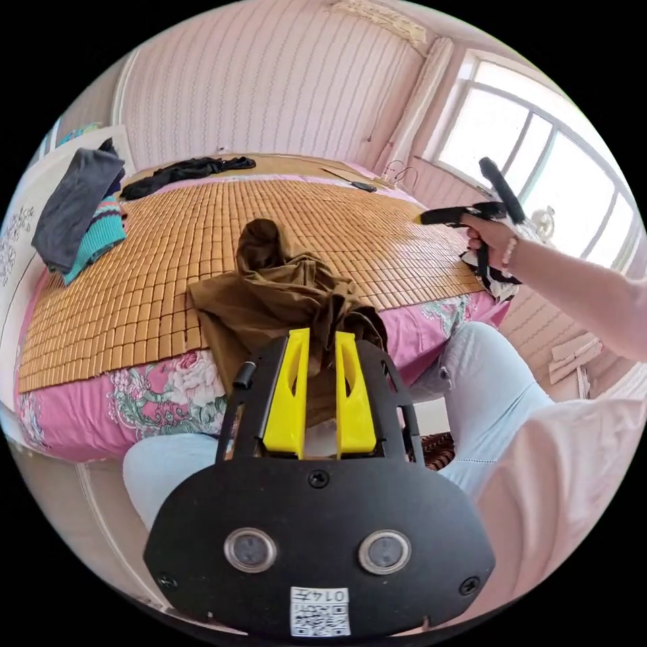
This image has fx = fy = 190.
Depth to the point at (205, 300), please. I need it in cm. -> 24.6 cm
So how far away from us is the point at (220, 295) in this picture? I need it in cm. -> 25.2 cm
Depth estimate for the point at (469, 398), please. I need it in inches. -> 11.1 in
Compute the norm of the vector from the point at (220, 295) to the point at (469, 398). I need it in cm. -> 46.4 cm
